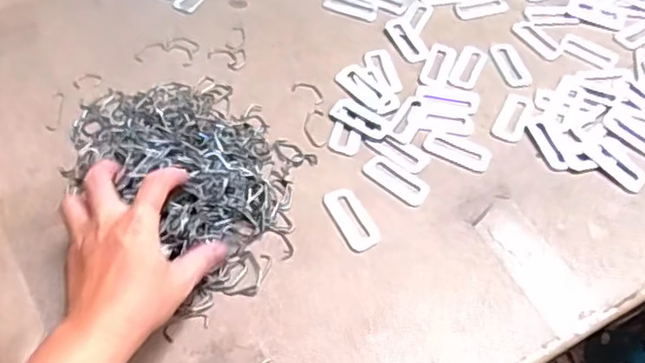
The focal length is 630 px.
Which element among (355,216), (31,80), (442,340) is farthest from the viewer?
(31,80)

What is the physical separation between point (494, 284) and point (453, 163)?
122 millimetres

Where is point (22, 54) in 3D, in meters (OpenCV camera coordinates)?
(-0.300, -0.127, 0.627)

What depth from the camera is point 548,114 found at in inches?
23.52

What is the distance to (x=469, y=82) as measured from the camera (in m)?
0.624

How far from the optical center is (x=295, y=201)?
53.3cm

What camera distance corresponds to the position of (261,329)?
18.32 inches

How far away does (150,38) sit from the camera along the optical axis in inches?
25.23

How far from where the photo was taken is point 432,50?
25.41 inches

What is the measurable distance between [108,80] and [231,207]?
0.203m

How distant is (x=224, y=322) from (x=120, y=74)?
0.926 feet

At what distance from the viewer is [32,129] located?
22.46 inches

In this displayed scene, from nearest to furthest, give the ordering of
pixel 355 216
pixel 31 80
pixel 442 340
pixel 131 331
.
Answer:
pixel 131 331 → pixel 442 340 → pixel 355 216 → pixel 31 80

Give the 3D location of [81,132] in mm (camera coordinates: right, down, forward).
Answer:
(-219, -45, 569)

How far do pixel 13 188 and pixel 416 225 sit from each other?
0.341 metres

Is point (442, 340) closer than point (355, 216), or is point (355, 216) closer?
point (442, 340)

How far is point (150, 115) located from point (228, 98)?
7.7cm

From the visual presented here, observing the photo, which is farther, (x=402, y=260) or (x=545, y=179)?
(x=545, y=179)

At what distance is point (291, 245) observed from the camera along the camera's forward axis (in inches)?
20.00

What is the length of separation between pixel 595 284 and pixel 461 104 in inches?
8.14

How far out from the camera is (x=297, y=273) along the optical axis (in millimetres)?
495

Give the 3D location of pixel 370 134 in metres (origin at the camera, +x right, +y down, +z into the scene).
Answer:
(0.044, -0.044, 0.578)
